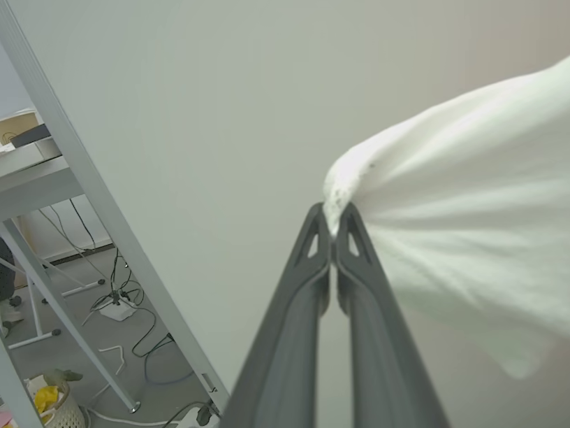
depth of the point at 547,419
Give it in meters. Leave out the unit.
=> 0.34
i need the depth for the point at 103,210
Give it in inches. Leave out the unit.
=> 13
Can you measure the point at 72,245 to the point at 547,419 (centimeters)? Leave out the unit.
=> 246
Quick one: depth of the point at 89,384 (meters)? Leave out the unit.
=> 1.16
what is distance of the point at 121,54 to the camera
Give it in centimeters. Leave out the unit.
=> 27
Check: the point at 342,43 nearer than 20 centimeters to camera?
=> no
